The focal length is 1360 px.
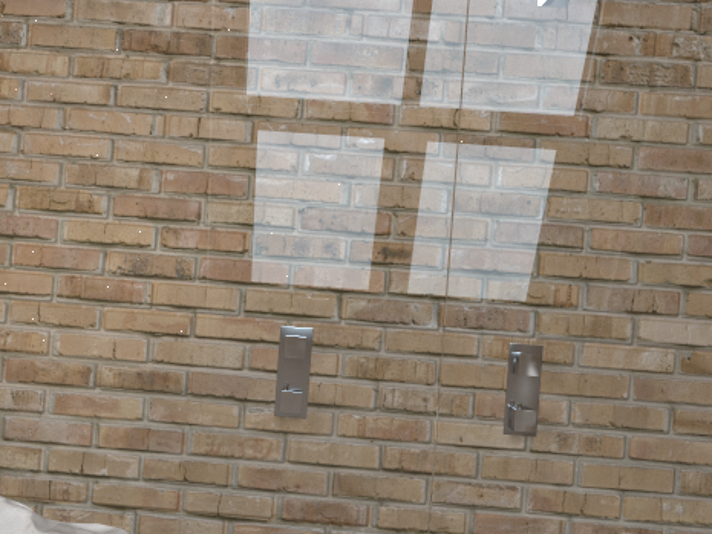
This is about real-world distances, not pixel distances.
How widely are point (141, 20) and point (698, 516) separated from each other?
1461mm

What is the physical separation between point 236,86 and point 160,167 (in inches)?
8.7

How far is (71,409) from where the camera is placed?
266 centimetres

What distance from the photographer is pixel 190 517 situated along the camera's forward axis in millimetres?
2661

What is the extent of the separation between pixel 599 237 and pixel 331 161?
1.78 feet

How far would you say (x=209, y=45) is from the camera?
8.83 feet

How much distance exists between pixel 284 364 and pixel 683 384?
78 cm

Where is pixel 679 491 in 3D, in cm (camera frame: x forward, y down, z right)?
(270, 44, 62)

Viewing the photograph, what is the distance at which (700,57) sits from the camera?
273 centimetres

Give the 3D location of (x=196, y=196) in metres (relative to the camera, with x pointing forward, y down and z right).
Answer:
(2.68, -0.14, -0.32)

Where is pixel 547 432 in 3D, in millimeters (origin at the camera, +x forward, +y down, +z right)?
(2691, 324, 371)

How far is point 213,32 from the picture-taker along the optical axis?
106 inches

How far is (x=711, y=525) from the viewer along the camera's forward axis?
2697 mm

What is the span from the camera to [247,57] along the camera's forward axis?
2.70 m

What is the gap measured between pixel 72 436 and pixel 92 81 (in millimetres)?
709

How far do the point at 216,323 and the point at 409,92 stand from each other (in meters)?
0.59

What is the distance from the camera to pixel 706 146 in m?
2.72

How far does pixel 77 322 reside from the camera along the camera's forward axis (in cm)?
267
